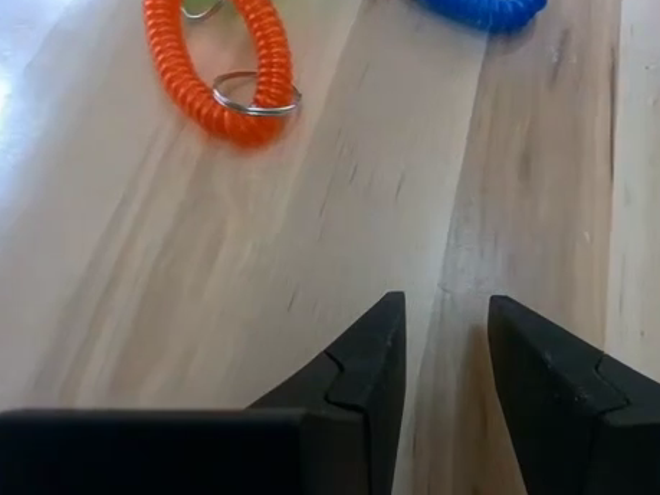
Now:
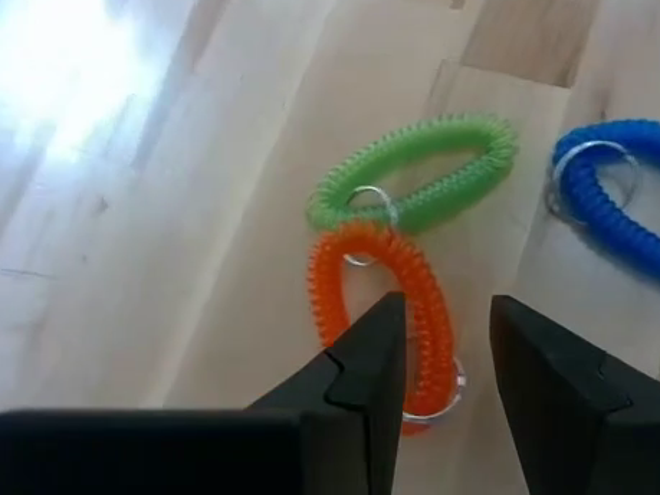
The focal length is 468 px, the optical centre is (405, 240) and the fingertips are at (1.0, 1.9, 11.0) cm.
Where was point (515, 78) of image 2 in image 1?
out of view
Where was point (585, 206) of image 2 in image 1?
out of view
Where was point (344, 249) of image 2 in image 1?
out of view
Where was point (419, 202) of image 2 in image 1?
out of view
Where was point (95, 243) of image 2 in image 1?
out of view
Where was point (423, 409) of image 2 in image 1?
[266, 103]
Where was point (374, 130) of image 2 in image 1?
out of view
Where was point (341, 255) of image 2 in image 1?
out of view
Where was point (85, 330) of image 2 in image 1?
out of view
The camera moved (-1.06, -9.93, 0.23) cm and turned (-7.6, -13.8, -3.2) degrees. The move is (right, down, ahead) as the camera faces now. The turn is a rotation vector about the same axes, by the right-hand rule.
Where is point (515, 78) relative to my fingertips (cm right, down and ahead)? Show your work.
Same point in image 1: out of view, so can't triangulate
Estimated depth ≈ 15.5 cm
Right of the camera = (x - centre x) · depth / focal length = (515 - 405) · 15.5 / 468 = 3.6 cm
Down from the camera = (y - centre y) · depth / focal length = (78 - 240) · 15.5 / 468 = -5.4 cm
From the fingertips = (right, down, depth) - fingertips = (3.6, -5.4, 15.5) - (1.0, 1.9, 11.0) = (2.6, -7.3, 4.5) cm
If I closed now, would that point be between the fingertips? no
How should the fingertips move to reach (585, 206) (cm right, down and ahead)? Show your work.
Same point in image 1: out of view, so can't triangulate
Estimated depth ≈ 13.3 cm
Right of the camera = (x - centre x) · depth / focal length = (585 - 405) · 13.3 / 468 = 5.1 cm
Down from the camera = (y - centre y) · depth / focal length = (206 - 240) · 13.3 / 468 = -1.0 cm
From the fingertips = (right, down, depth) - fingertips = (5.1, -1.0, 13.3) - (1.0, 1.9, 11.0) = (4.1, -2.9, 2.3) cm
If I closed now, would that point be between the fingertips? no
